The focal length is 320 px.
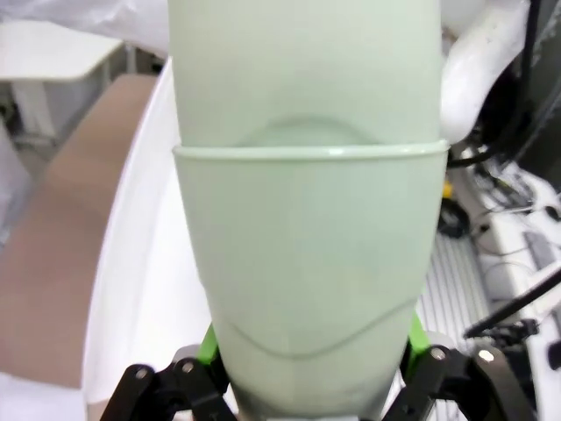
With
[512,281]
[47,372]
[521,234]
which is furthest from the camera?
[521,234]

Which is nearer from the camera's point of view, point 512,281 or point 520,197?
point 512,281

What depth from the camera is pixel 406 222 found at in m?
0.068

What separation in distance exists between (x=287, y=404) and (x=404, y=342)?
4.3 centimetres

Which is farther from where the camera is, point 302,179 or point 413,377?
point 413,377

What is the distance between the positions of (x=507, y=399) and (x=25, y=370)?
50.2 cm

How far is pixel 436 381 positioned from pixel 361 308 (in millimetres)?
38

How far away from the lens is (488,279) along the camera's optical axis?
756 mm

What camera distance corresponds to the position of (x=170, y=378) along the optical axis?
0.091 metres

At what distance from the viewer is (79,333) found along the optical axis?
0.356 m

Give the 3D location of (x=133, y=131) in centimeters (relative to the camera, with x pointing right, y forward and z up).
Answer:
(-31.9, 62.1, 18.4)

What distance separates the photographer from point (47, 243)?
1.380ft

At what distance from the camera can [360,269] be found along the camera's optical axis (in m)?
0.069

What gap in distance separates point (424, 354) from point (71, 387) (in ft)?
1.401

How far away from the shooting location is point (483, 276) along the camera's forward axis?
780mm

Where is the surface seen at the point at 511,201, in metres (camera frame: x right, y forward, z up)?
(0.769, 0.868, 0.051)

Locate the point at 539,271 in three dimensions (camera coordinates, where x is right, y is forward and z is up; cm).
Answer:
(74.3, 69.0, -15.8)

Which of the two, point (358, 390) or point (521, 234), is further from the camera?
point (521, 234)

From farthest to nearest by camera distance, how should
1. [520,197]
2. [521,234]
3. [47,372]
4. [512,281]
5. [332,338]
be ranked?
[520,197] → [521,234] → [512,281] → [47,372] → [332,338]

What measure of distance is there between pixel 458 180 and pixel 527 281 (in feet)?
1.429

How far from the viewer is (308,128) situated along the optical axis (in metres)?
0.059

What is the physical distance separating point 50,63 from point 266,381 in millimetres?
1146

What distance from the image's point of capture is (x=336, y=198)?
0.061 m
